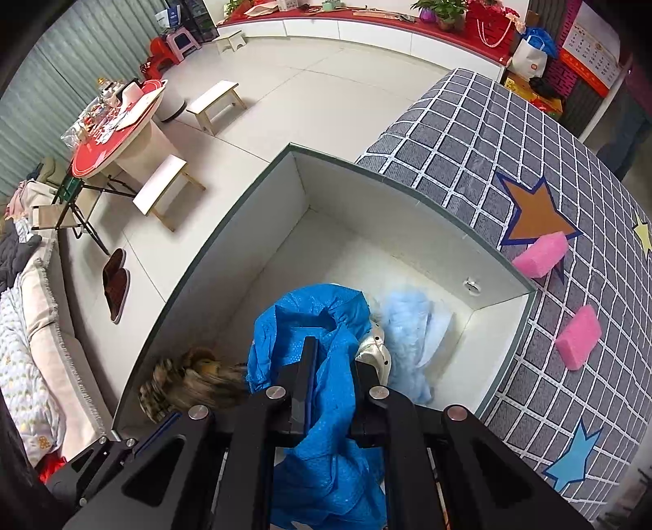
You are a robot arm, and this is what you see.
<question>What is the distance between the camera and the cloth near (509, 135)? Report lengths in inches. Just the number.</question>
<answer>10.3</answer>
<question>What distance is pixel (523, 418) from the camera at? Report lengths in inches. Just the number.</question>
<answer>6.9</answer>
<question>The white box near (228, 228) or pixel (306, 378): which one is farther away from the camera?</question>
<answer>white box near (228, 228)</answer>
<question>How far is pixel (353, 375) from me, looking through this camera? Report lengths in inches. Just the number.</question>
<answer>3.8</answer>
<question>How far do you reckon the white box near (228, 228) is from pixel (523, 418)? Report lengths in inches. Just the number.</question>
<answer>13.0</answer>
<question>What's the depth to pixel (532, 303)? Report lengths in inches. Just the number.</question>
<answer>4.8</answer>
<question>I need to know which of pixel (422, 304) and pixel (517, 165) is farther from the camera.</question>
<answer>pixel (517, 165)</answer>
